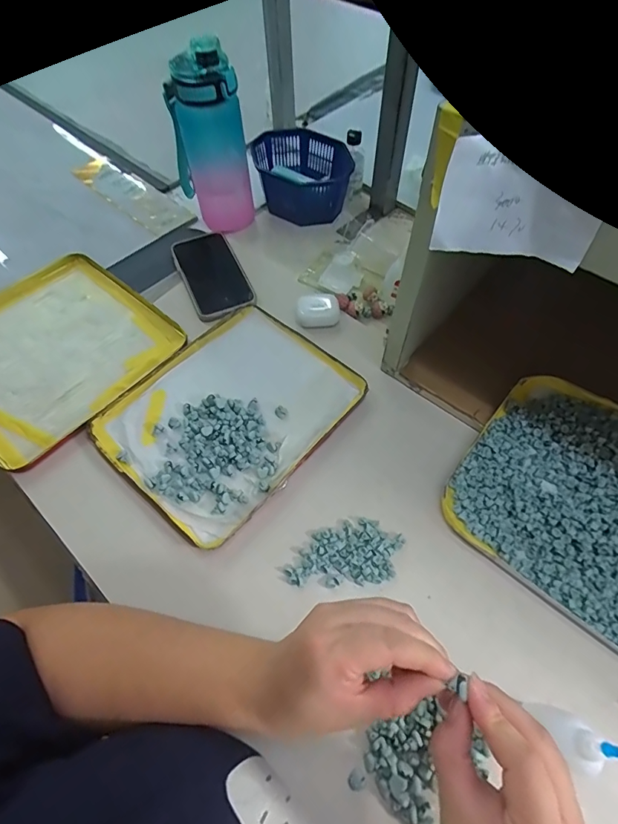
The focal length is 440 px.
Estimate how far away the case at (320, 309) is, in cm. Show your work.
Edge pixels: (295, 311), (340, 311)
Actual size ≈ 5.6 cm
Apparent size = 340 − 295 = 45 px
Distance from the camera = focal length × actual size / apparent size = 440 × 5.6 / 45 = 54.8 cm
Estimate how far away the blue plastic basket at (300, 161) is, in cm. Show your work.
Edge pixels: (254, 165), (354, 165)
Actual size ≈ 15.2 cm
Apparent size = 354 − 254 = 100 px
Distance from the camera = focal length × actual size / apparent size = 440 × 15.2 / 100 = 66.9 cm
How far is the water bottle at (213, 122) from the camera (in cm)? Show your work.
Edge pixels: (190, 40), (227, 233)
Actual size ≈ 26.4 cm
Apparent size = √((227 − 190)² + (233 − 40)²) = 197 px
Distance from the camera = focal length × actual size / apparent size = 440 × 26.4 / 197 = 59.0 cm
